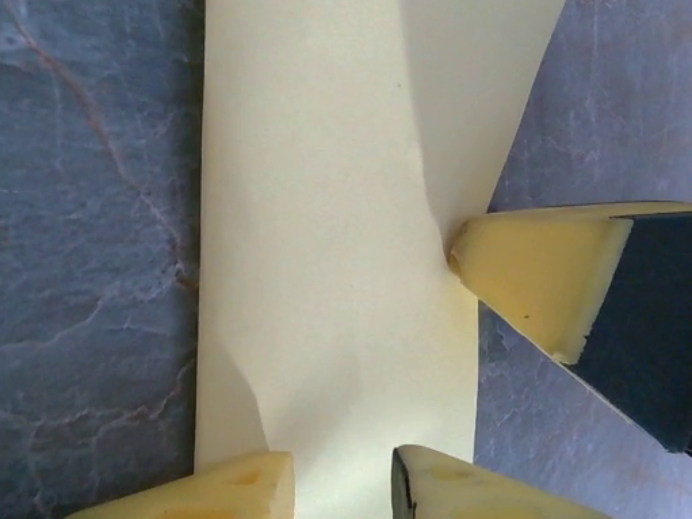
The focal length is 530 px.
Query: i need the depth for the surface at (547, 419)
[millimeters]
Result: 209 mm.
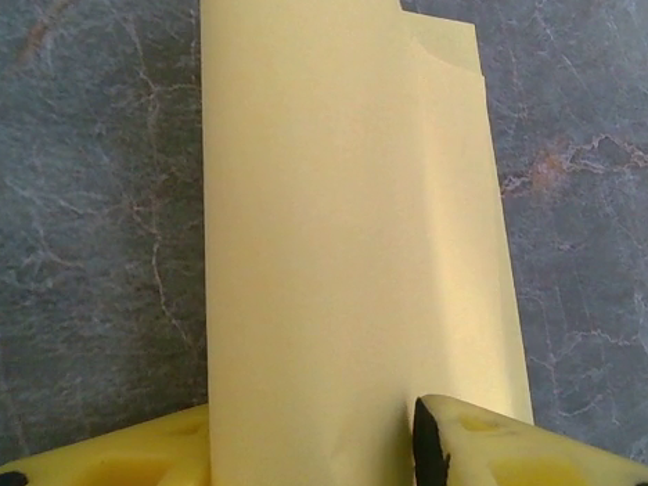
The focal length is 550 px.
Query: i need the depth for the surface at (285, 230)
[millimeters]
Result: 70 mm.
